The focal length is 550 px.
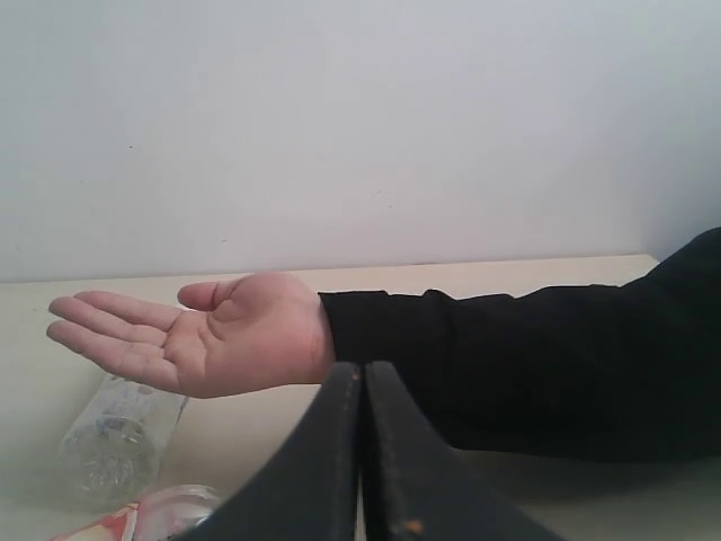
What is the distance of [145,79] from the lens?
1.859ft

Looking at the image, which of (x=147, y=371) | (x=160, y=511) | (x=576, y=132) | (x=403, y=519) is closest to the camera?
(x=403, y=519)

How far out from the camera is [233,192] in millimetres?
637

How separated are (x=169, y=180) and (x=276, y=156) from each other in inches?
4.91

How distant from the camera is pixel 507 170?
64.0 cm

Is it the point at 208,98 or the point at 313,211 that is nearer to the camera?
the point at 208,98

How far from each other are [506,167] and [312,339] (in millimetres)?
420

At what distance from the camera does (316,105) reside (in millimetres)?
587

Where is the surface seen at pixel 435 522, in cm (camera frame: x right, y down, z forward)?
(0.9, 3.1, 6.4)

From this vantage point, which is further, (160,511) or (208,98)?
(208,98)

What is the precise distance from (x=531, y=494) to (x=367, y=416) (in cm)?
33.1

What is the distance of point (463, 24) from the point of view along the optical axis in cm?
55.3

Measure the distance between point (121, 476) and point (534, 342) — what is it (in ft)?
0.938

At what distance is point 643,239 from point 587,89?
0.223 m

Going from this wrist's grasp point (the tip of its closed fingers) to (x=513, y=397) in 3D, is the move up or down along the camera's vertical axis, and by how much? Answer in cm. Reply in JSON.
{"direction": "down", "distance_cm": 4.5}

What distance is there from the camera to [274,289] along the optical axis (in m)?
0.305

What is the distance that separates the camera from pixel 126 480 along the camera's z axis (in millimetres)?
380

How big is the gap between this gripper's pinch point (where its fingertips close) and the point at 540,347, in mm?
202

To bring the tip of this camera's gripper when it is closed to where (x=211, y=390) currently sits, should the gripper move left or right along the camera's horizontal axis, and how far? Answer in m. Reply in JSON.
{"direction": "left", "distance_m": 0.079}

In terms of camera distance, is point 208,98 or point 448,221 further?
point 448,221

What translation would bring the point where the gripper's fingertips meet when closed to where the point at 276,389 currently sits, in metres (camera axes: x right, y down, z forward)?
(-0.073, 0.089, 0.361)

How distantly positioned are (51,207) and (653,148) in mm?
688

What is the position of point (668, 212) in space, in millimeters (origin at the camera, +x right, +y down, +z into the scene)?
(378, -44, 684)

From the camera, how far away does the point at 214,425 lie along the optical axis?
0.443m

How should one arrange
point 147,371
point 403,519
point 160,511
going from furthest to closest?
1. point 160,511
2. point 147,371
3. point 403,519

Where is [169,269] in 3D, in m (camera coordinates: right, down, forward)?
(-0.233, 0.027, 0.685)

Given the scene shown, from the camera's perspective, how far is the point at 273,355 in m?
0.288
